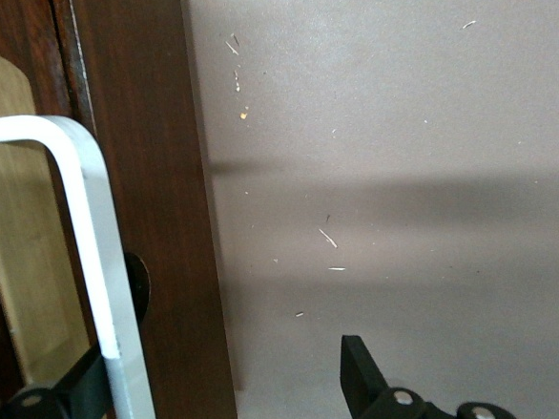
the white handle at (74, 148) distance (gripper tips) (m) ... 0.105
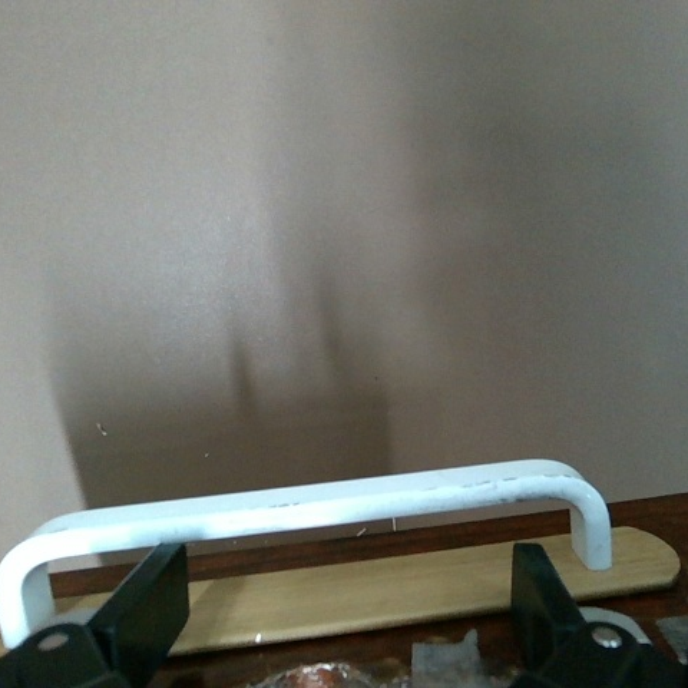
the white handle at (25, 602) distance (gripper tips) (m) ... 0.087
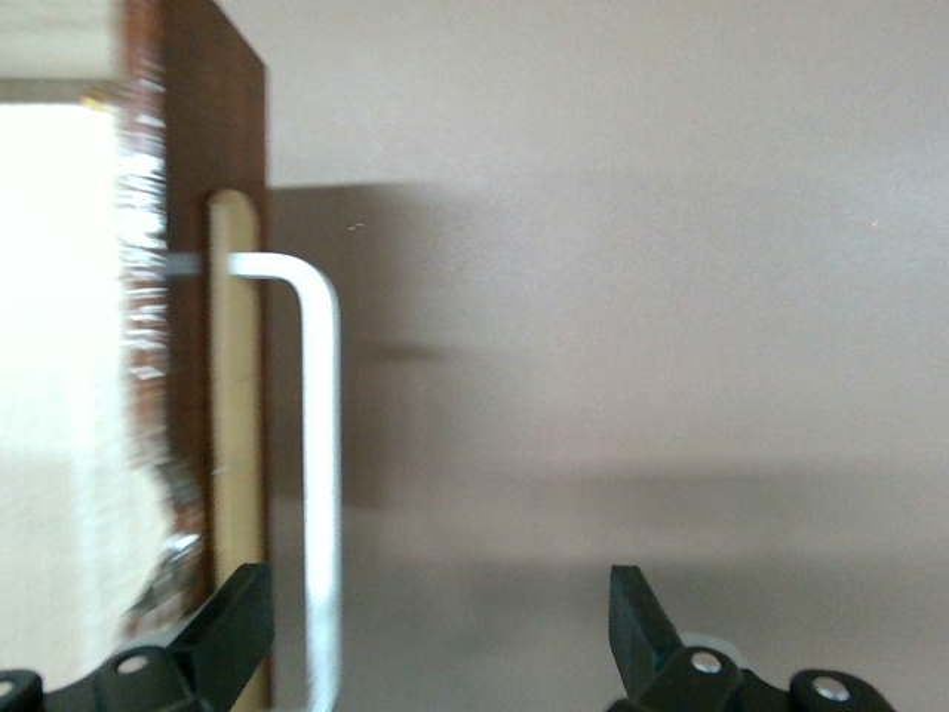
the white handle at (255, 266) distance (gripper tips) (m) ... 0.112
